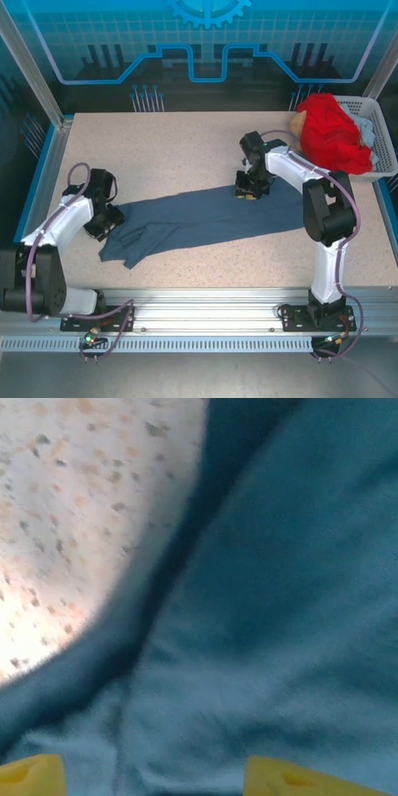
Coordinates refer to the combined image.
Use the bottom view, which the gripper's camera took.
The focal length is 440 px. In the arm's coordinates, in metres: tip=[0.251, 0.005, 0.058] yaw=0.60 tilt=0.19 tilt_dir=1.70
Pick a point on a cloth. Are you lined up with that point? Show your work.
Cloth: pixel (327, 596)
Spot straight below the gripper: (142, 691)
Error right in the image ~ 0.053 m
Error up in the image ~ 0.029 m
Image right, in the arm's axes = (cos(yaw), sin(yaw)) = (cos(0.60), sin(0.60)) = (0.825, 0.565)
Image up, in the arm's axes = (-sin(yaw), cos(yaw)) = (-0.565, 0.825)
Move = error right * image right + error up * image up = 0.053 * (0.825, 0.565) + 0.029 * (-0.565, 0.825) = (0.027, 0.054) m
Target = tip + move = (0.251, 0.005) + (0.027, 0.054) = (0.278, 0.059) m
Length of the move = sqrt(0.027**2 + 0.054**2) = 0.060 m
Lined up (within 0.02 m)? 0.060 >= 0.02, so no
